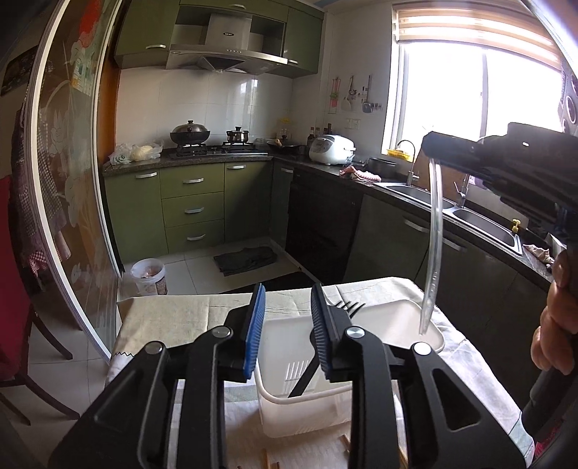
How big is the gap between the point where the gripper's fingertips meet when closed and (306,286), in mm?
1423

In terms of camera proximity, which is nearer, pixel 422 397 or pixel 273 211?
pixel 422 397

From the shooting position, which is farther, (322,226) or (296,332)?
(322,226)

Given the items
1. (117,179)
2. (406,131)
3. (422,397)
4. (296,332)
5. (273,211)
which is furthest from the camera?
(273,211)

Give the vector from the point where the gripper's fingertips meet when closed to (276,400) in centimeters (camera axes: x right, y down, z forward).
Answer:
(-0.5, 5.3, -3.6)

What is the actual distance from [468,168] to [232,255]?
5.814 ft

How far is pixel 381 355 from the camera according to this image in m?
0.061

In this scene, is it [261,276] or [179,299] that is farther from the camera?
[261,276]

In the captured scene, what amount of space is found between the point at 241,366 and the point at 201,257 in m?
1.787

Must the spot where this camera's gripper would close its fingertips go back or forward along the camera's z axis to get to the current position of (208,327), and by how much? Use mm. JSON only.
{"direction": "forward", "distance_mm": 181}

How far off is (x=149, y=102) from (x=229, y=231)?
1.354m

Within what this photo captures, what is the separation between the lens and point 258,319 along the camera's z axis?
9.3cm

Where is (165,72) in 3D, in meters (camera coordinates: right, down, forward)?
(-1.039, -1.402, 1.295)

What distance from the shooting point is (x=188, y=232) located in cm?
156.0

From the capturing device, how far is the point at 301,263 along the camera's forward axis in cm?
163.1

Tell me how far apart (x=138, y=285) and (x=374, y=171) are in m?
1.681

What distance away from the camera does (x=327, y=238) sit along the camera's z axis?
1320mm

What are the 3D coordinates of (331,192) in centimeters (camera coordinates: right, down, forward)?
(24.8, -24.8, 120.8)

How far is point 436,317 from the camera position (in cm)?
35.2

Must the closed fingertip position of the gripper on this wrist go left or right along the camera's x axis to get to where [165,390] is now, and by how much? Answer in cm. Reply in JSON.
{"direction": "left", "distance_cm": 4.0}

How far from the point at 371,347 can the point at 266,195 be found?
5.814 ft

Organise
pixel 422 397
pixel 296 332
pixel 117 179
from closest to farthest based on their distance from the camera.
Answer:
pixel 422 397, pixel 296 332, pixel 117 179

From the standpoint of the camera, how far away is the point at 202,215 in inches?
61.64

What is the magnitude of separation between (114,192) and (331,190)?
54.38 inches

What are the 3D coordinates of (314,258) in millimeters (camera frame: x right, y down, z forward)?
(183, 145, 1483)

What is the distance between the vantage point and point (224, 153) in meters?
1.560

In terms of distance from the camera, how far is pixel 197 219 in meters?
1.559
